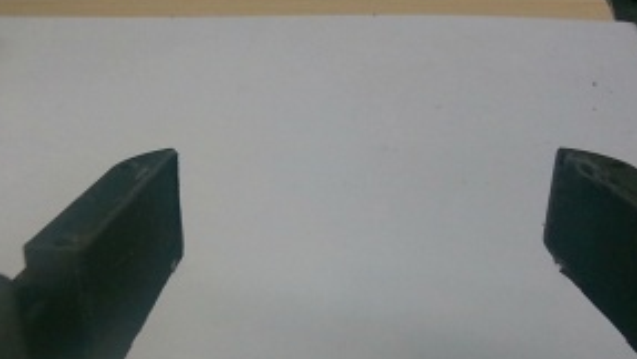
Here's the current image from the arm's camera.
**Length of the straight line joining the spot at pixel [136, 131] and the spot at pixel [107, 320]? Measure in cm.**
roughly 28.4 centimetres

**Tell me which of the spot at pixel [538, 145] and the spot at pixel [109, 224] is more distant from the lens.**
the spot at pixel [538, 145]

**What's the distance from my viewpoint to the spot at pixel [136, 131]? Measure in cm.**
roughly 33.4 centimetres

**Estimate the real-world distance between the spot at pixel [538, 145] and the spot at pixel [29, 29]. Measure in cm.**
roughly 48.3 centimetres

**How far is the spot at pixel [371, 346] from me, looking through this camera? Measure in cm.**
roughly 21.0 centimetres

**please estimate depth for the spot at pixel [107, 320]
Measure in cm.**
roughly 7.2 centimetres

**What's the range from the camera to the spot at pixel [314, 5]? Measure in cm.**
roughly 47.8 centimetres

